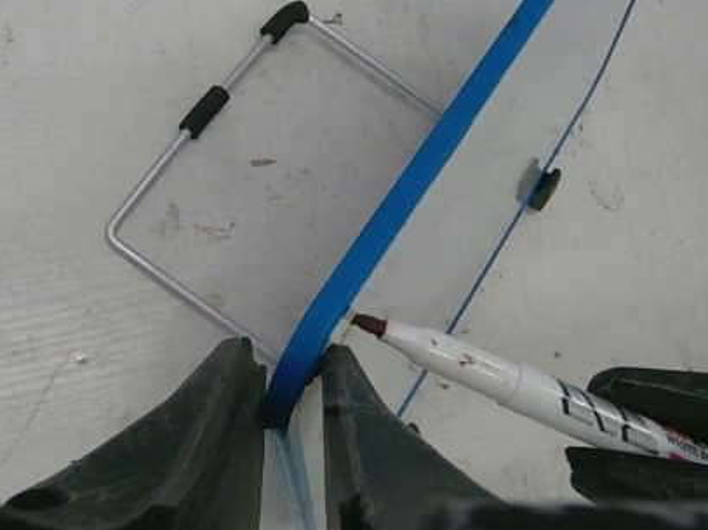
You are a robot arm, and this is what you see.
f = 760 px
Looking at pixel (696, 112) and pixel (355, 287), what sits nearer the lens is pixel (355, 287).
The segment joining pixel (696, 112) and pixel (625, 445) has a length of 39.4 centimeters.
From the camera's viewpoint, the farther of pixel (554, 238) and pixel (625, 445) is pixel (554, 238).
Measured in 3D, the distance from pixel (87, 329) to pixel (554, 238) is 25.2 centimeters.
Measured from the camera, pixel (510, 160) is 42.1 centimeters away.
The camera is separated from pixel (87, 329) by 31.1 centimeters.
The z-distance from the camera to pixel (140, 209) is 33.1 centimeters.
